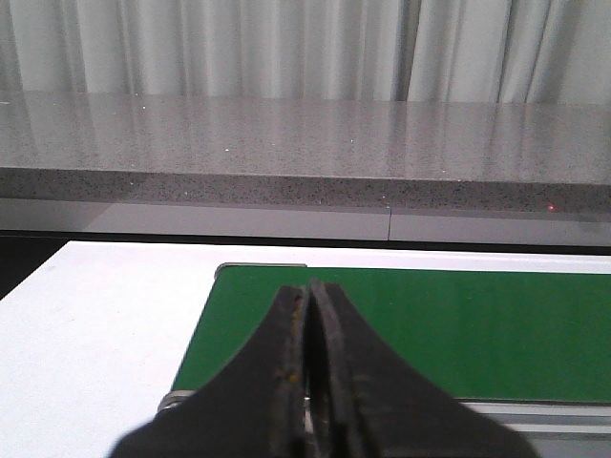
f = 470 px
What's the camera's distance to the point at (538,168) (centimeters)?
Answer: 60.2 cm
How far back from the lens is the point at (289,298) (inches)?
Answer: 4.3 in
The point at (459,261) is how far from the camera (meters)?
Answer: 0.571 m
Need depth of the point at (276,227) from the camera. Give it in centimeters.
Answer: 60.4 cm
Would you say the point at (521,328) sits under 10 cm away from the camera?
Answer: no
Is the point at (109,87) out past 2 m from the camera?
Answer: no
